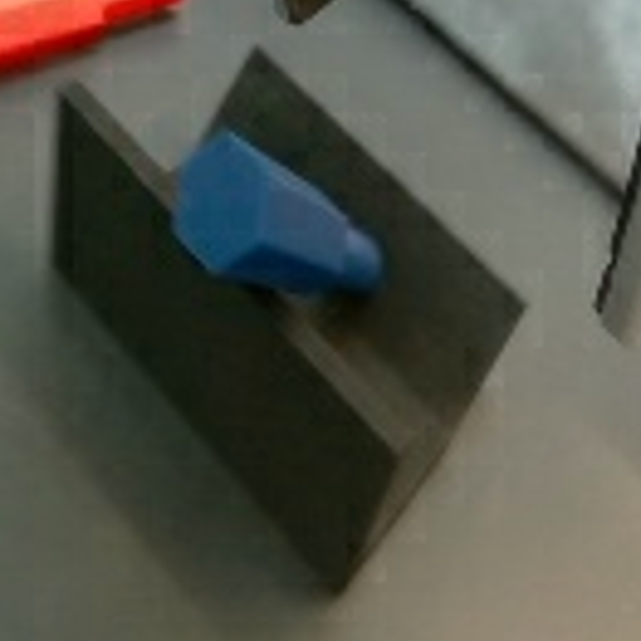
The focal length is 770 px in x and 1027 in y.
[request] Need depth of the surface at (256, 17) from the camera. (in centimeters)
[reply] 36.2
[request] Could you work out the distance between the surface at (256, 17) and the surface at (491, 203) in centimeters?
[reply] 12.9
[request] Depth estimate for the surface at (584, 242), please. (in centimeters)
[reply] 34.0
